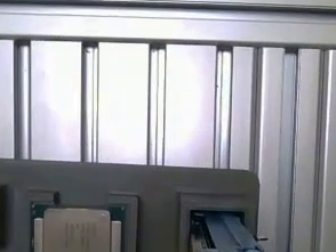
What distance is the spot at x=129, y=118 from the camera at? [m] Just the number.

0.270

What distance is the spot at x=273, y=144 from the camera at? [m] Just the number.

0.269

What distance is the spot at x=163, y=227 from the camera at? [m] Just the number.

0.258

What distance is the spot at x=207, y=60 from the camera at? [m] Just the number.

0.272

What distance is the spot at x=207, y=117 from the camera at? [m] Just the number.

0.270

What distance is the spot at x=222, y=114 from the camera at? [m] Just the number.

0.270

